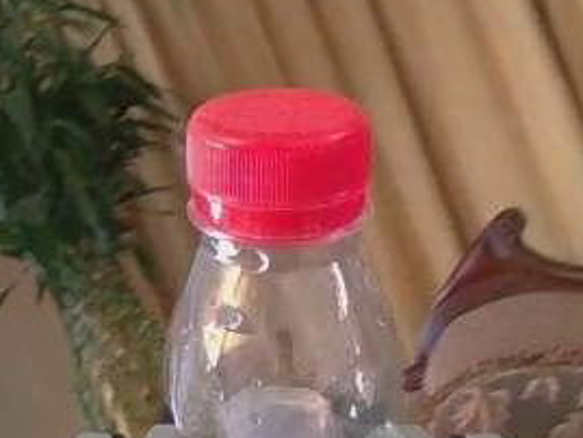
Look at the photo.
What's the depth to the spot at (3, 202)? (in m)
2.01
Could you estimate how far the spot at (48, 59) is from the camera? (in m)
2.07
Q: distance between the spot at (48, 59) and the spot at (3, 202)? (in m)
0.37
